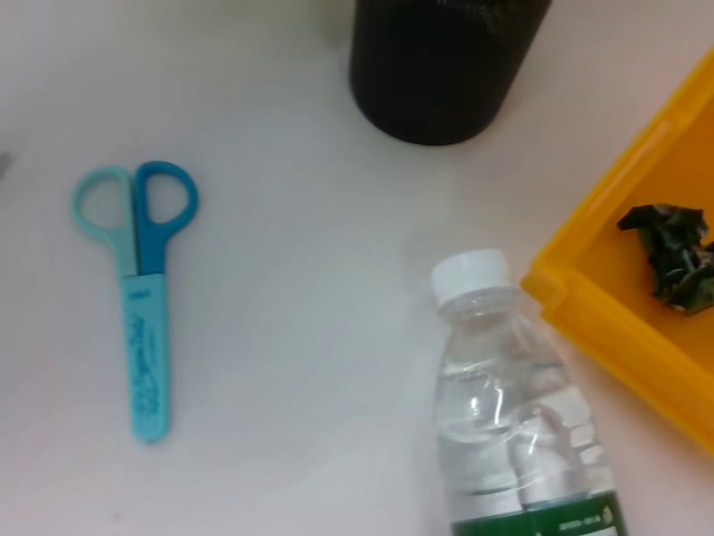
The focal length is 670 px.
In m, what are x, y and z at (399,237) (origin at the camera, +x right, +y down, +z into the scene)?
(0.016, -0.015, 0.307)

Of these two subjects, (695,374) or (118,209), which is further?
(118,209)

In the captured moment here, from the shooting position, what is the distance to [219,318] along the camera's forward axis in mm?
287

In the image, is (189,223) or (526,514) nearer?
(526,514)

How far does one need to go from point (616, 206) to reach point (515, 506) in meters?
0.109

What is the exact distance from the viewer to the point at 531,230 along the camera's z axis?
31.5 cm

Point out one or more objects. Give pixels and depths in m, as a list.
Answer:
- bottle (519, 424): 0.238 m
- scissors (146, 303): 0.280 m

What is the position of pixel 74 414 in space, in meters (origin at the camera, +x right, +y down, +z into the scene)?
(-0.114, 0.057, 0.268)

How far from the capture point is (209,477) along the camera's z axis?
0.869ft

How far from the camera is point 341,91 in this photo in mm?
331

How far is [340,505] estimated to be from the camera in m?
0.266

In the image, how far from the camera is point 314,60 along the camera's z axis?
33.6 cm

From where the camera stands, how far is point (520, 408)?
9.50 inches

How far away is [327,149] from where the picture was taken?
320 mm

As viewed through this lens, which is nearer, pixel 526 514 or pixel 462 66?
pixel 526 514

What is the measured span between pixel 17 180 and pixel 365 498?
0.204 meters

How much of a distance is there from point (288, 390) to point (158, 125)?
138 millimetres

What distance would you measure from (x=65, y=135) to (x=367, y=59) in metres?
0.142
